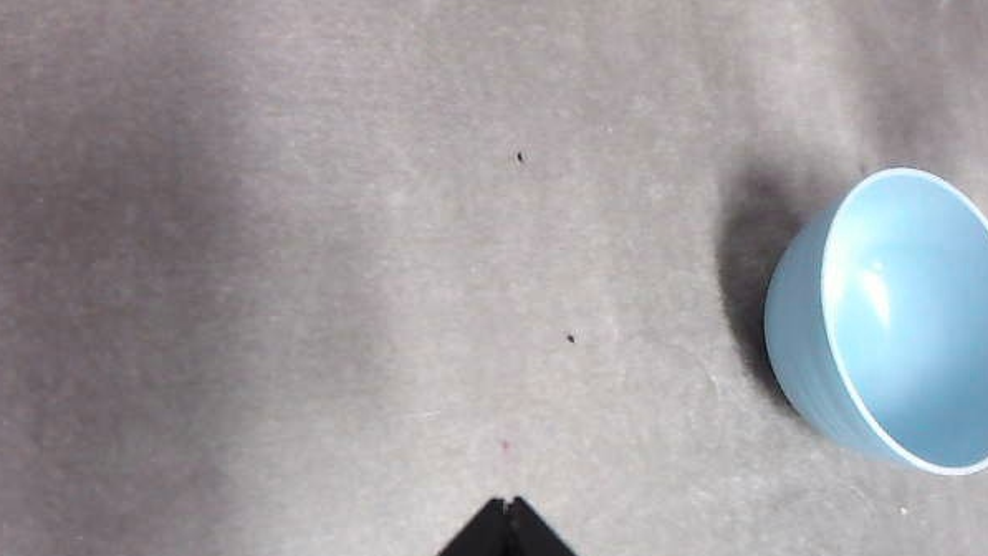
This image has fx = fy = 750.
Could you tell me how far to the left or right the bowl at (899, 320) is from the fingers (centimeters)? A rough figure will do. right 18 centimeters
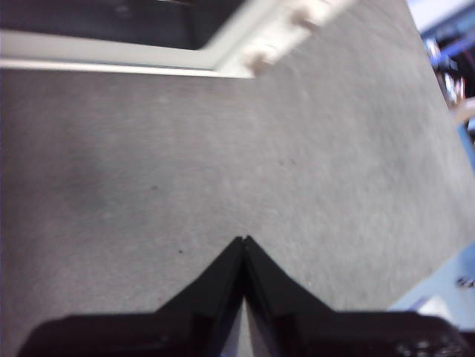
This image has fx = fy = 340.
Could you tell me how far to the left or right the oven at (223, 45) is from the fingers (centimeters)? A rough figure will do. left 2 centimeters
